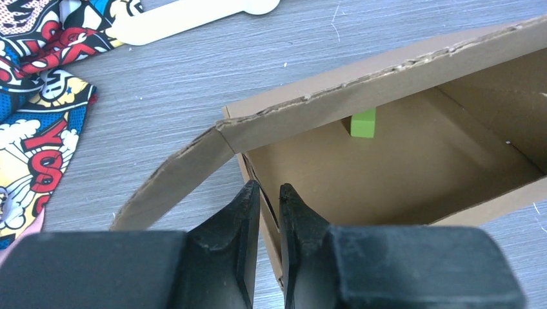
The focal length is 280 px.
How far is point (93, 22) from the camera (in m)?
0.363
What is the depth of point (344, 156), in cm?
30.9
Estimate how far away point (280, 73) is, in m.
0.353
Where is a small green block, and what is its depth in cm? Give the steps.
Pixel: (363, 120)
Opposite edges: (351, 122), (375, 123)
Size in pixels = sqrt((375 - 351)**2 + (123 - 122)**2) = 24 px
True size ~ 2.5 cm
Distance from the camera = focal length * true size / size in pixels = 280 * 2.5 / 24 = 29.2 cm
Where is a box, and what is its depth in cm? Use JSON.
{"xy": [449, 167], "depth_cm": 30.1}
